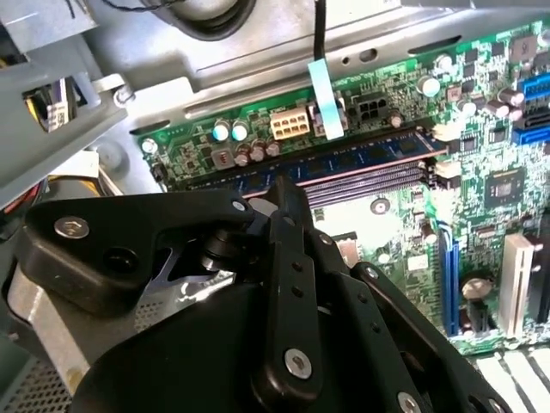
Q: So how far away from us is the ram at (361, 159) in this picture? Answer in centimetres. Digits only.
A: 16.4
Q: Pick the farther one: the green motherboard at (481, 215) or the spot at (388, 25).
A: green motherboard at (481, 215)
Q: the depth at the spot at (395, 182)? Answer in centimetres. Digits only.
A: 19.2
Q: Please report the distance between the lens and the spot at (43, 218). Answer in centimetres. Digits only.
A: 6.8
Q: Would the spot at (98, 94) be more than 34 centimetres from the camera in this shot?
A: nope
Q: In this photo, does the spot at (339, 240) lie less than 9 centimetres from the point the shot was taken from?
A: nope
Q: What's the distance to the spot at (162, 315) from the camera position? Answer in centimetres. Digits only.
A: 19.7
